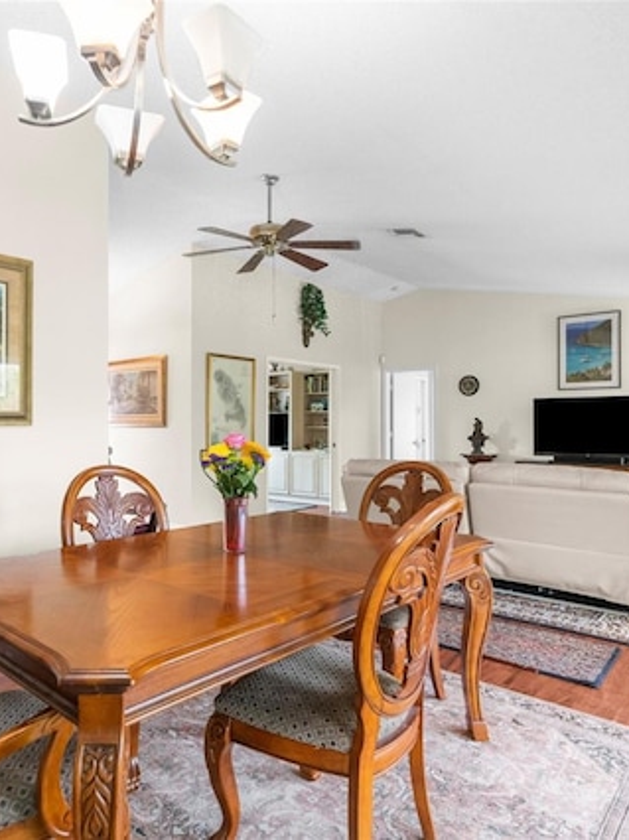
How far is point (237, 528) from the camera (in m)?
1.889
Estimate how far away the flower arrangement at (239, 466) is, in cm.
182.1
